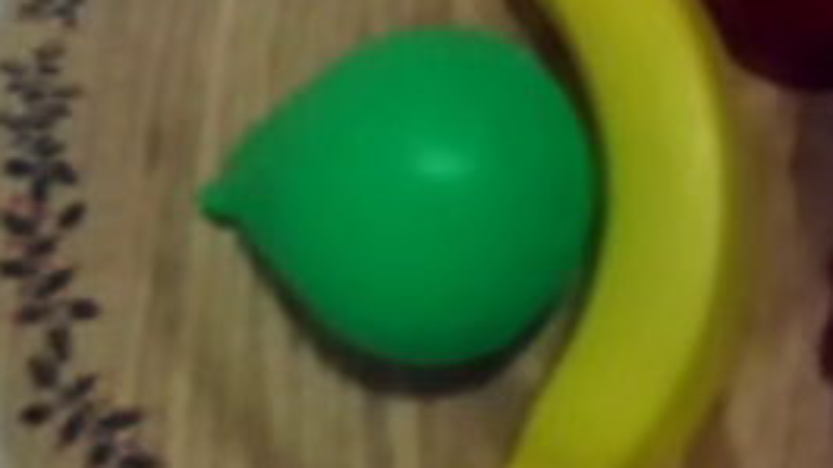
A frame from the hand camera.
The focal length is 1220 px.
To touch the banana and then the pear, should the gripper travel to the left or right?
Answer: left
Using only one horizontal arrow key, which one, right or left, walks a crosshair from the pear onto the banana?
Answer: right
